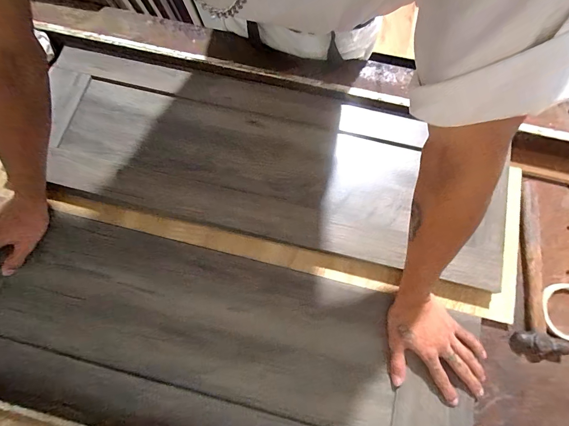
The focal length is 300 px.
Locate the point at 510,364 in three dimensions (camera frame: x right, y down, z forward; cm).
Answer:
(36.5, 24.4, 49.0)

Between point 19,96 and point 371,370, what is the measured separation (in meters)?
0.61

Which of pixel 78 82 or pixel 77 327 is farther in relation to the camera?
pixel 78 82

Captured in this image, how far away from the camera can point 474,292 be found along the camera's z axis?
504mm

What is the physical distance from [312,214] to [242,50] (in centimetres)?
39.7

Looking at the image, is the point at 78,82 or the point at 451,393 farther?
the point at 78,82

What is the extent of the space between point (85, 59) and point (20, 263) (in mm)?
385

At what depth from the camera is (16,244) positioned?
50.5cm

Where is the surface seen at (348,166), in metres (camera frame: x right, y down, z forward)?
(0.112, -0.081, 0.535)

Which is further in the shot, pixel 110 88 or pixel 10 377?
pixel 110 88

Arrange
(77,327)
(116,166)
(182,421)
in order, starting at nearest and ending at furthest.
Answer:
1. (182,421)
2. (77,327)
3. (116,166)

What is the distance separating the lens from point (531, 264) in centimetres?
51.5

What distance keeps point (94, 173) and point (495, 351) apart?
729 mm

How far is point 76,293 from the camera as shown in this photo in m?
0.50

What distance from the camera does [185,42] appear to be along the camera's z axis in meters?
0.65

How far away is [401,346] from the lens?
0.45 m

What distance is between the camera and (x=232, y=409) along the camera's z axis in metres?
0.44

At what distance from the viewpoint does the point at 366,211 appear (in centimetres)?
51.1

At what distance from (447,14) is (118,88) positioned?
1.864 ft

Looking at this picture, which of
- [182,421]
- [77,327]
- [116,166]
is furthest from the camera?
[116,166]

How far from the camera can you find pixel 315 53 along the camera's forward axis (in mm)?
588

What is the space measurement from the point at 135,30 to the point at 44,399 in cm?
69.1

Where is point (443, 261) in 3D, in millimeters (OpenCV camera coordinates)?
(202, 62, 387)
